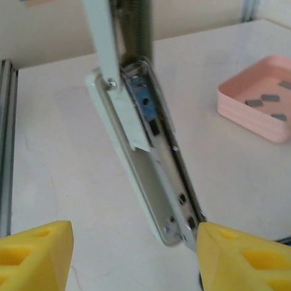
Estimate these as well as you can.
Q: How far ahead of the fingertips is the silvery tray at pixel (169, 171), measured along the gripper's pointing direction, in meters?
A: 0.047m
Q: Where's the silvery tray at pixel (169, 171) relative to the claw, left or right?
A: right
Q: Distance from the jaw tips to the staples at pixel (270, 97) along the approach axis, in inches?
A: 13.4in
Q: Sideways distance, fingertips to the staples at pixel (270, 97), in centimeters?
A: 23.6cm right
